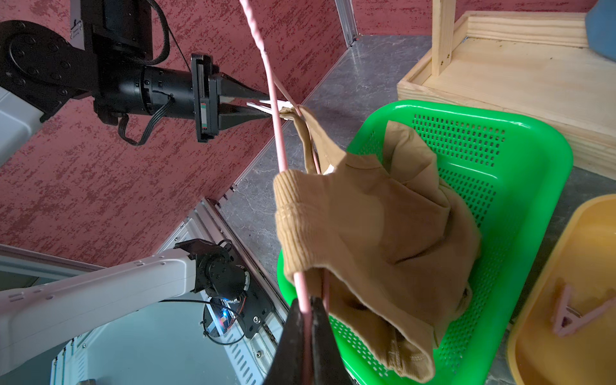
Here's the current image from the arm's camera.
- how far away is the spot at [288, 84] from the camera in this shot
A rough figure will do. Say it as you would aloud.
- seven hundred nine millimetres
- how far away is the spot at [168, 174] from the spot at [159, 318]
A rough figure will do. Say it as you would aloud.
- three hundred thirty-seven millimetres
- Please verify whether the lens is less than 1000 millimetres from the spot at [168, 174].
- yep
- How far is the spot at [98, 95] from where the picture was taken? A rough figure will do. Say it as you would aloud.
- two hundred thirty-six millimetres
